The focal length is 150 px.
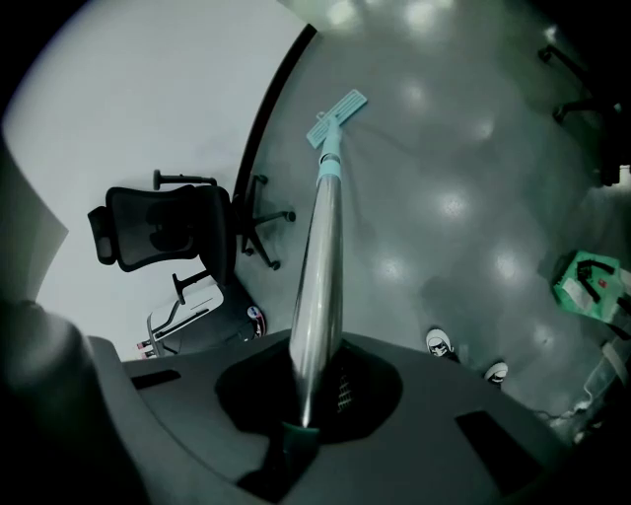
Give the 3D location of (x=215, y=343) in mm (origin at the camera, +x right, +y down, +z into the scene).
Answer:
(-906, 809, 1076)

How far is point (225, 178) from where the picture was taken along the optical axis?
96.5 centimetres

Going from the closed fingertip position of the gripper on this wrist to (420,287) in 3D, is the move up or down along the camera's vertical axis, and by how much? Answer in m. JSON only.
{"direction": "down", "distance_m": 0.097}

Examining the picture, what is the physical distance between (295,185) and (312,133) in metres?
0.319

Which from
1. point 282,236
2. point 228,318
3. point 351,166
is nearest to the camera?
point 351,166

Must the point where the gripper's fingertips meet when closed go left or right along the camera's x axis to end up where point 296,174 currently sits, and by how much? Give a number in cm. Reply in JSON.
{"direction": "left", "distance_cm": 11.1}

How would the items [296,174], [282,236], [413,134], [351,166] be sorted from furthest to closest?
[282,236] > [296,174] > [351,166] > [413,134]

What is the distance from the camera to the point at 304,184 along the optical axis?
820 millimetres

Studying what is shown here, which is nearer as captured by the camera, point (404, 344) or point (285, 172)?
point (404, 344)

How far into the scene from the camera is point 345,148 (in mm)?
637

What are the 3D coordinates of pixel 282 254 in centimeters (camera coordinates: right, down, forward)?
(-24.0, 0.6, 105.5)

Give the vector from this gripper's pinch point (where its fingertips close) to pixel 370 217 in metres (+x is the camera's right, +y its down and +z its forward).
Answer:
(0.258, -0.222, 0.548)

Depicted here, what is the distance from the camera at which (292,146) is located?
802mm

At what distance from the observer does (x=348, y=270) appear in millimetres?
777

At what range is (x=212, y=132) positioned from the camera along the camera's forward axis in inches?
26.39

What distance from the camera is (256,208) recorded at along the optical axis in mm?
1123

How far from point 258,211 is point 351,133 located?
33.36 inches

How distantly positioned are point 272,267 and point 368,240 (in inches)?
27.48

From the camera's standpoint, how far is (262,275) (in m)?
1.268

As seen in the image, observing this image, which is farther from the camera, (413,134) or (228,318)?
(228,318)

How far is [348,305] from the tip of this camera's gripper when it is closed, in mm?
780

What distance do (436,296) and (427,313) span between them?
95 mm

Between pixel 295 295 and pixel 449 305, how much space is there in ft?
3.060

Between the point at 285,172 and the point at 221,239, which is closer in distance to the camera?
the point at 221,239

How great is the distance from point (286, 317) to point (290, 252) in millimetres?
585

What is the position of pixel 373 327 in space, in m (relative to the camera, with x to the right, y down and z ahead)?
(0.322, 0.415, 0.758)

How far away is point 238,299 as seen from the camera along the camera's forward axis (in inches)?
57.06
